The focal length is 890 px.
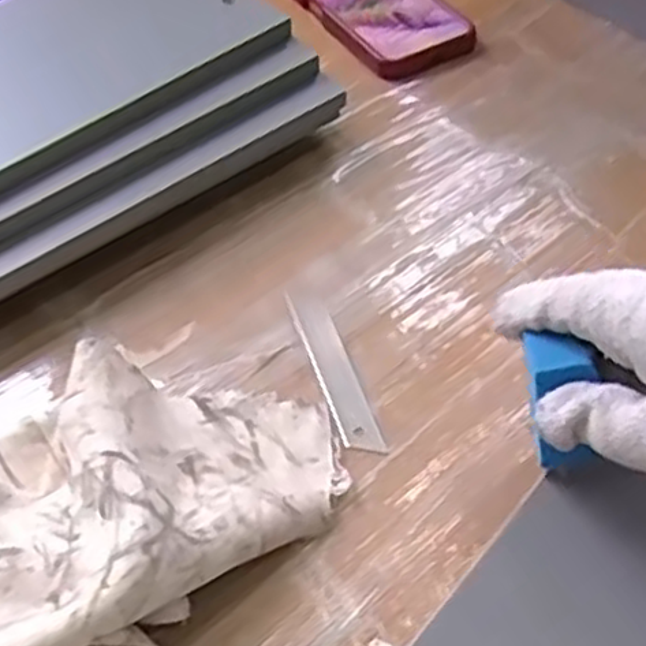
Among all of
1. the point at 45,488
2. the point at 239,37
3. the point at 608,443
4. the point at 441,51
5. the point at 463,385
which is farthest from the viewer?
the point at 441,51

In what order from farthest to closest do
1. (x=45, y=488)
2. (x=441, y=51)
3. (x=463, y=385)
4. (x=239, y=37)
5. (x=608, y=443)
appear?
1. (x=441, y=51)
2. (x=239, y=37)
3. (x=463, y=385)
4. (x=45, y=488)
5. (x=608, y=443)

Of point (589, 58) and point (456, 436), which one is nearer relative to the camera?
point (456, 436)

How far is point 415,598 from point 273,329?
0.156 m

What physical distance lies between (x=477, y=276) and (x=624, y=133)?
0.165 metres

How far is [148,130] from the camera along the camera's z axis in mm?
563

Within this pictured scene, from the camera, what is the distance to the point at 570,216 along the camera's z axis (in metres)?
0.505

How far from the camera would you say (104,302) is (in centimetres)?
46.2

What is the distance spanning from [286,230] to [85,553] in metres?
0.220

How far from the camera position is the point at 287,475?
392 millimetres

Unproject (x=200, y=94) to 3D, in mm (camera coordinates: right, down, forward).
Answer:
(-76, -140, 556)

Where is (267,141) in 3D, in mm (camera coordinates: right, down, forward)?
(-34, -110, 542)

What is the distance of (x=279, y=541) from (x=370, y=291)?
0.154 metres

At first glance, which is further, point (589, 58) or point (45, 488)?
point (589, 58)

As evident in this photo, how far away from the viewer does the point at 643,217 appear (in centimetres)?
50.5

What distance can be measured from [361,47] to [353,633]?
0.397 meters

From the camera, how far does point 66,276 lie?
55.3cm

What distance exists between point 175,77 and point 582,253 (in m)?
0.266

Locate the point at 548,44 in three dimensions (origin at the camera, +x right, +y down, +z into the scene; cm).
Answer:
(15.6, -19.3, 61.3)

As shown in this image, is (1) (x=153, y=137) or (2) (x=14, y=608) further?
(1) (x=153, y=137)

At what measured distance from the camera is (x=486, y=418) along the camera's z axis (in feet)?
1.367

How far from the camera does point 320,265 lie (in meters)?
0.479

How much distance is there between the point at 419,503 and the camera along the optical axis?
0.393 meters
